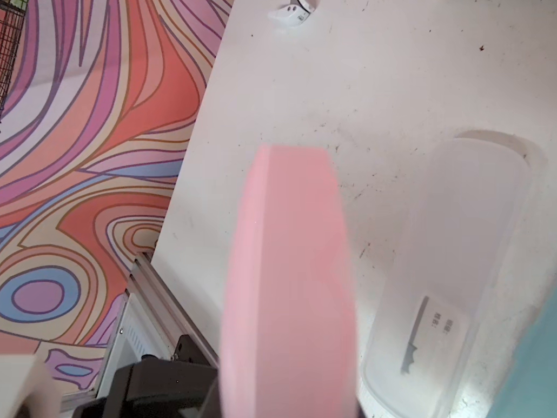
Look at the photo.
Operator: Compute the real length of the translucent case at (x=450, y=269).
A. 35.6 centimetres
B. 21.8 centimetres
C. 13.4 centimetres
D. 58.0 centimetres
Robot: B. 21.8 centimetres
